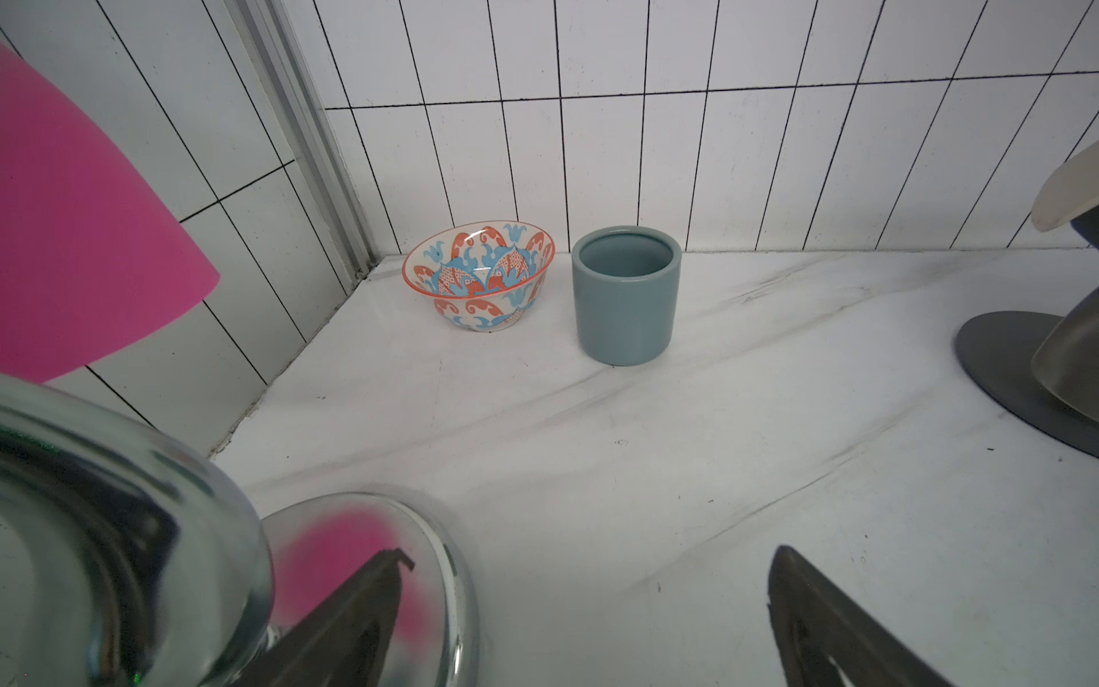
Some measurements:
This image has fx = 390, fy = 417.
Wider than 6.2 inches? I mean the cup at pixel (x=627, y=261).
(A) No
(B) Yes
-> A
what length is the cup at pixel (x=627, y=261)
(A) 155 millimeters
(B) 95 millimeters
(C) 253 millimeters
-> B
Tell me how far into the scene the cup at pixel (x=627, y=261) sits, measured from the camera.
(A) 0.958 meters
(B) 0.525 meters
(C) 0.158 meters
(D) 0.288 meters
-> D
